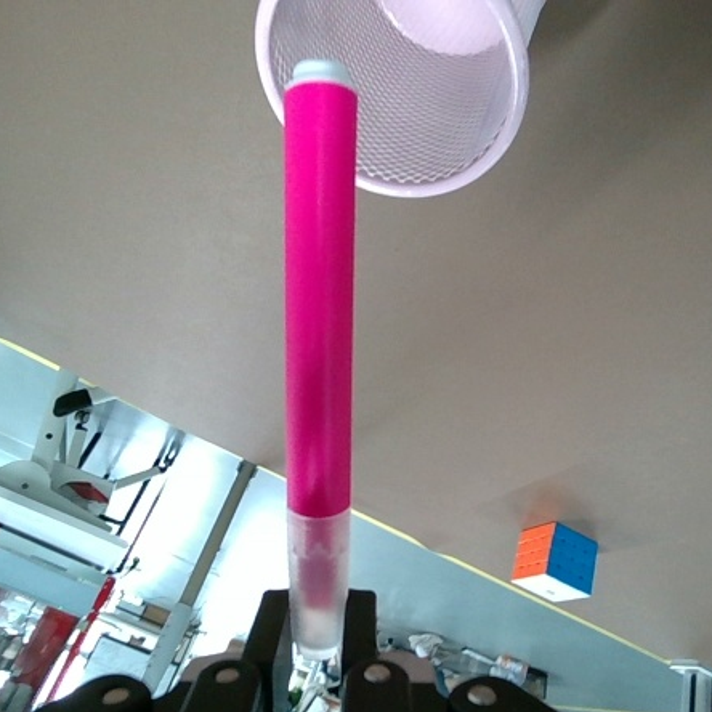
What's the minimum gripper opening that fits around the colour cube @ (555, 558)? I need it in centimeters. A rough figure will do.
Close to 8 cm.
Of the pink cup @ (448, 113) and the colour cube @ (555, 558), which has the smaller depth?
Going with the pink cup.
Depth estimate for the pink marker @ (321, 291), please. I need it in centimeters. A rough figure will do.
12 cm from the camera.
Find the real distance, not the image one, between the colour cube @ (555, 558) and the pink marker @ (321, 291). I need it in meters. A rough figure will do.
It comes to 0.59 m.
